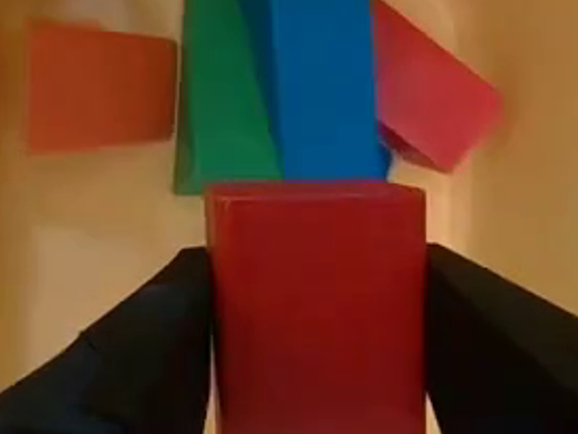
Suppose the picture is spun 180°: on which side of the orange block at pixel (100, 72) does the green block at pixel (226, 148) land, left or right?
left

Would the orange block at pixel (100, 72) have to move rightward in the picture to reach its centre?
yes

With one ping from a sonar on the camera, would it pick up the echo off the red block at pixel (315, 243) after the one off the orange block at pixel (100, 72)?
no

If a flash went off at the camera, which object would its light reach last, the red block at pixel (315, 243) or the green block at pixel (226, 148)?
the green block

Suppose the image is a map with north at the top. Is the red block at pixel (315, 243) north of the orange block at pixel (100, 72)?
no

